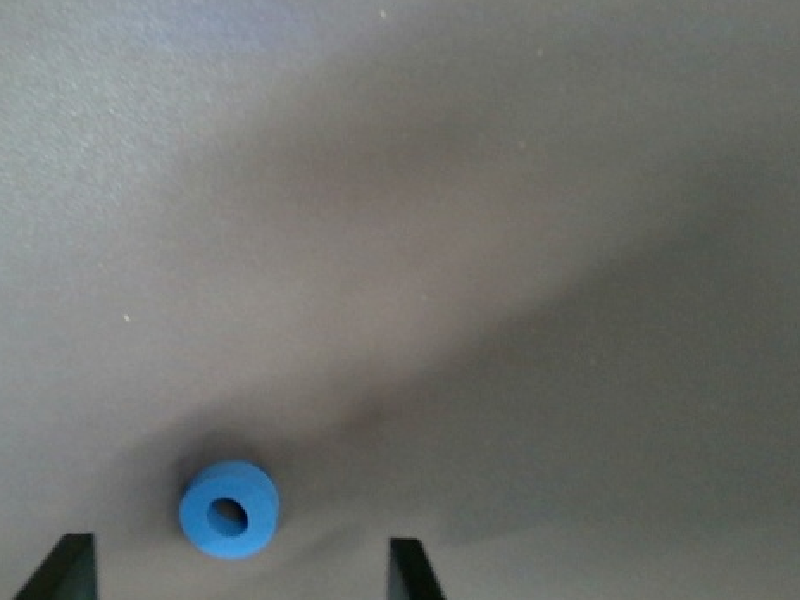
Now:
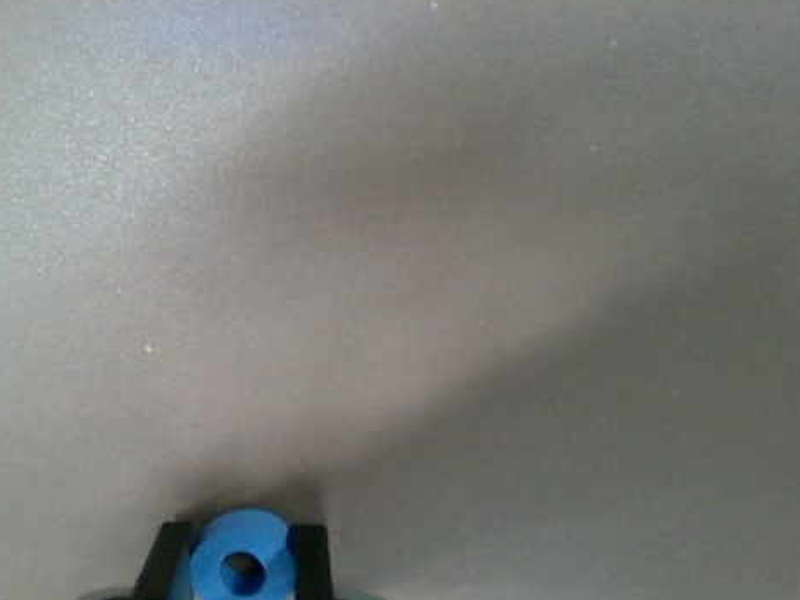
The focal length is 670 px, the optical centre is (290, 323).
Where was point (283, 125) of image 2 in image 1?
[249, 118]
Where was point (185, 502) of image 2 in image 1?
[160, 456]
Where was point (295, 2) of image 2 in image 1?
[260, 7]
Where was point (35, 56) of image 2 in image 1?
[23, 50]
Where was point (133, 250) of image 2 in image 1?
[113, 229]
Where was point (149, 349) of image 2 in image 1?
[127, 318]
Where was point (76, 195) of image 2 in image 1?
[61, 178]
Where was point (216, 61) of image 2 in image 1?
[188, 59]
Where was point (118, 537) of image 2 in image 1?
[99, 487]
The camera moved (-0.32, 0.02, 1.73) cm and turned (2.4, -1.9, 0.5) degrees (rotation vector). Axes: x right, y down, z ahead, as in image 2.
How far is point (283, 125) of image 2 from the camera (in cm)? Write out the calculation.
In image 1: (249, 118)
Lens distortion: small
Without the rotation = (249, 118) rotated by (-2.4, 1.9, -0.5) degrees = (270, 149)
Shift in y = 149 − 125 = 24 px
Pixels from centre = 149 − 323 = -174 px
Depth = (focal length × move down − pixels from centre × move ahead) ÷ shift = (670 × 0.02 − (-174) × 1.73) ÷ 24 = (13.4 − (-301.02)) ÷ 24 = 314.42 ÷ 24 = 13.1 cm
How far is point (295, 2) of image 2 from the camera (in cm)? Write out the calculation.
In image 1: (260, 7)
Lens distortion: small
Without the rotation = (260, 7) rotated by (-2.4, 1.9, -0.5) degrees = (280, 41)
Shift in y = 41 − 2 = 39 px
Pixels from centre = 41 − 323 = -282 px
Depth = (focal length × move down − pixels from centre × move ahead) ÷ shift = (670 × 0.02 − (-282) × 1.73) ÷ 39 = (13.4 − (-487.86)) ÷ 39 = 501.26 ÷ 39 = 12.9 cm
